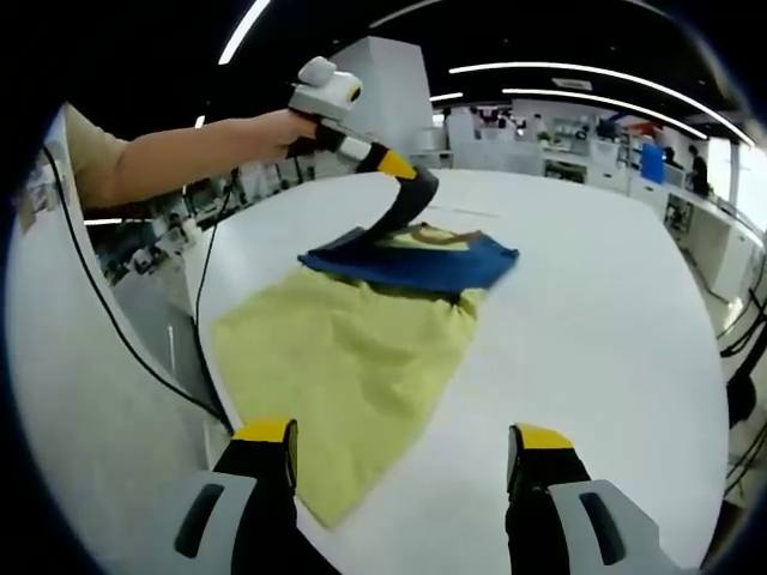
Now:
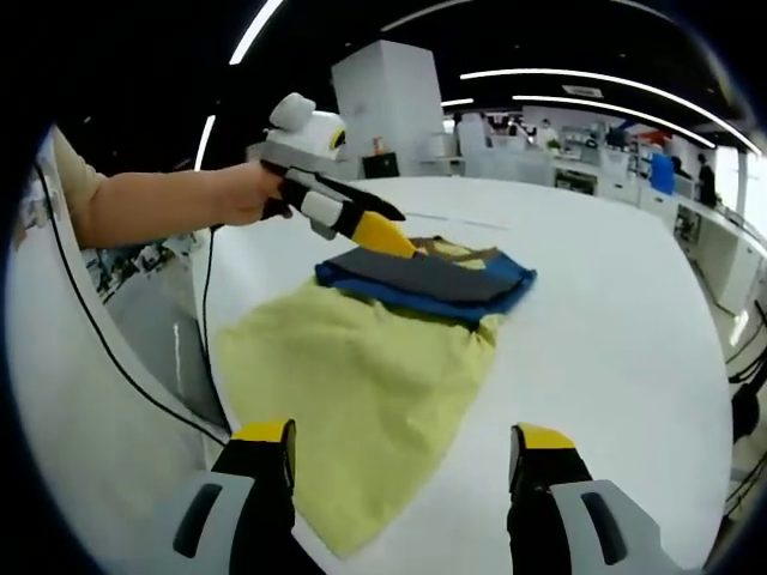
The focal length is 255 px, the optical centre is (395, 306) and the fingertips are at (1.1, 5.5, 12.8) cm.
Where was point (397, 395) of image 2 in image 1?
[382, 367]
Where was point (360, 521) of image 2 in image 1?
[346, 486]
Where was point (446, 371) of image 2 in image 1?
[429, 342]
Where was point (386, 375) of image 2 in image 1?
[372, 349]
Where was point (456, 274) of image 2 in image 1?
[439, 256]
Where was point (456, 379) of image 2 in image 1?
[438, 348]
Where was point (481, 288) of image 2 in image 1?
[464, 267]
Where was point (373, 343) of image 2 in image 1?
[359, 320]
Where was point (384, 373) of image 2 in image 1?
[370, 347]
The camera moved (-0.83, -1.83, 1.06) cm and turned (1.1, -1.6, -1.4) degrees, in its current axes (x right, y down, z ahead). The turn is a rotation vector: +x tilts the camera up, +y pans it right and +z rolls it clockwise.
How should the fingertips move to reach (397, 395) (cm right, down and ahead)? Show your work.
Match in image 1: (382, 367)
Lens distortion: too large to triangulate
Depth ≈ 20.1 cm
Right of the camera ≈ 0.1 cm
Down from the camera ≈ 7.4 cm
Offset = (right, down, depth) - fingertips = (0.1, 7.4, 20.1) - (1.1, 5.5, 12.8) = (-1.0, 1.9, 7.3) cm
Between the fingers? no
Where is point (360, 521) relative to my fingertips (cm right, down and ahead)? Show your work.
Match in image 1: (346, 486)
Lens distortion: too large to triangulate
Depth ≈ 12.2 cm
Right of the camera ≈ -2.3 cm
Down from the camera ≈ 14.1 cm
Offset = (right, down, depth) - fingertips = (-2.3, 14.1, 12.2) - (1.1, 5.5, 12.8) = (-3.4, 8.6, -0.6) cm
Between the fingers? no
